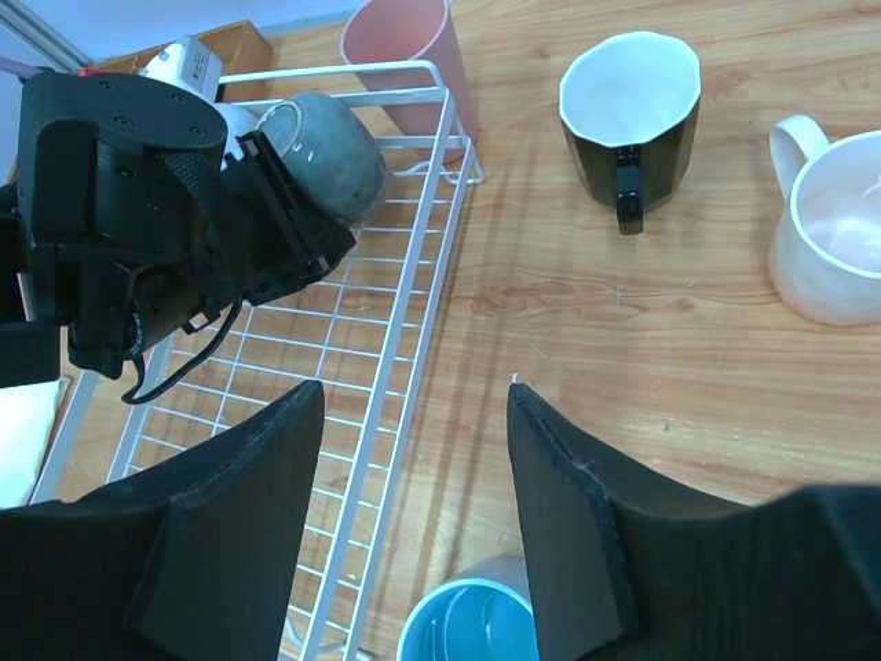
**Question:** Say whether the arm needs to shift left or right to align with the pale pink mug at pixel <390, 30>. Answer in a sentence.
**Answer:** From the hand's current position, the pale pink mug at pixel <390, 30> is to the left.

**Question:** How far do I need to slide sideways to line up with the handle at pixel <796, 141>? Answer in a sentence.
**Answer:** The left/right gap between the gripper fingers and the handle at pixel <796, 141> measures 0.218 m to the right.

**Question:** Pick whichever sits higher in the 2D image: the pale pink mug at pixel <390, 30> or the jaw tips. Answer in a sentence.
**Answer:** The pale pink mug at pixel <390, 30> is higher in the 2D image.

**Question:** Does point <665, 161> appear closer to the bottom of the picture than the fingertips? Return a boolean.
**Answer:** False.

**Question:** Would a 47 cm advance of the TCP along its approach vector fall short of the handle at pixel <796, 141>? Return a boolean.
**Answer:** false

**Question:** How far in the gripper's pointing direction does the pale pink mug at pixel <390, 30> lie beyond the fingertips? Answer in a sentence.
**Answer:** Depth-wise, along the approach, the pale pink mug at pixel <390, 30> lies in front of the fingers by 0.380 m.

